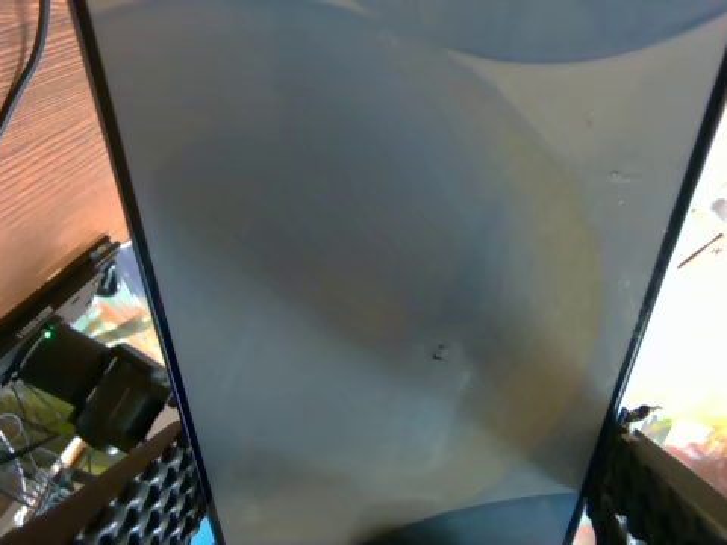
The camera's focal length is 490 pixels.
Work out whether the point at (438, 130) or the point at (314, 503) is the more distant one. The point at (314, 503).
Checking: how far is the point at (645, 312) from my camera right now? Roughly 0.073 meters.
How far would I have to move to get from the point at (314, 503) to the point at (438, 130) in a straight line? Roughly 0.071 meters.
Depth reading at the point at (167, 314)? Roughly 0.076 meters.
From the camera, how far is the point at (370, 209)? Roughly 0.068 meters.
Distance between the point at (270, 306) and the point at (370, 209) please Roughly 0.022 meters.
